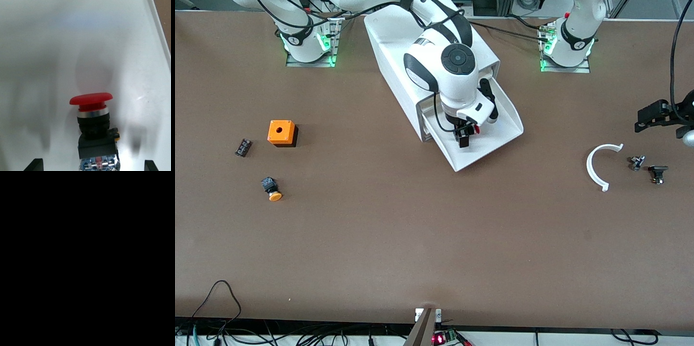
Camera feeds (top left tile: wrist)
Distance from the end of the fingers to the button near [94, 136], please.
32 mm in a straight line.

